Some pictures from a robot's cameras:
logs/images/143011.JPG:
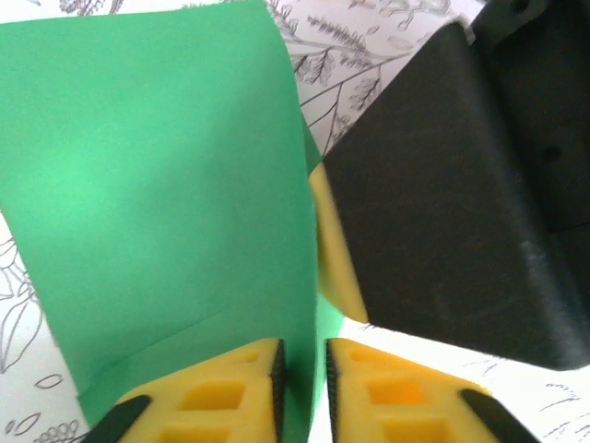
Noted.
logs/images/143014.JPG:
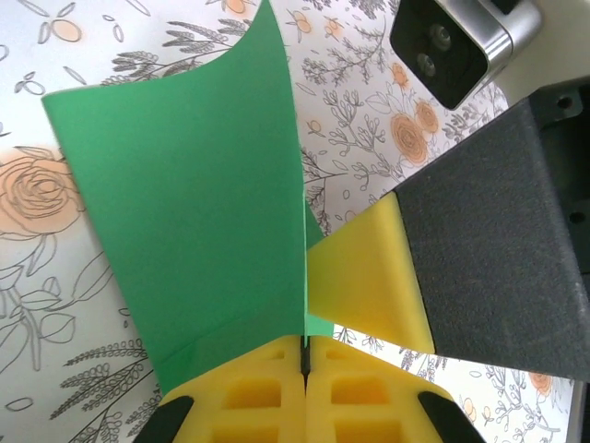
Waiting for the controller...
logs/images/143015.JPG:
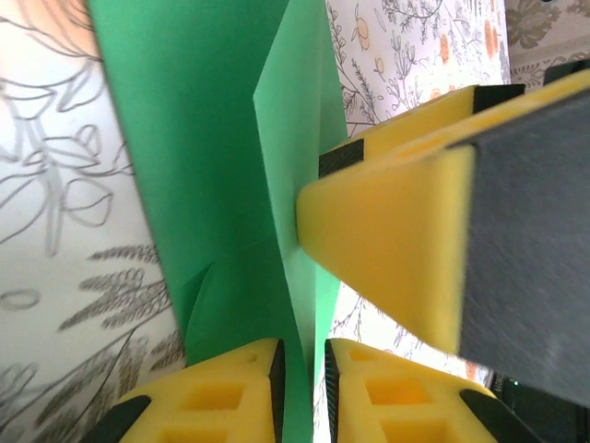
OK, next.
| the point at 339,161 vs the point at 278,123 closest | the point at 278,123 |
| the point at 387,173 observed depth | 0.061 m |
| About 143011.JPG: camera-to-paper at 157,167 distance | 0.108 m |
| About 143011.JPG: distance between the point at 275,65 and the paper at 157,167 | 0.055 m |
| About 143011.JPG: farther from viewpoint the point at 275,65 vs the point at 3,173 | the point at 275,65 |
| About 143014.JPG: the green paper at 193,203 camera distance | 0.136 m |
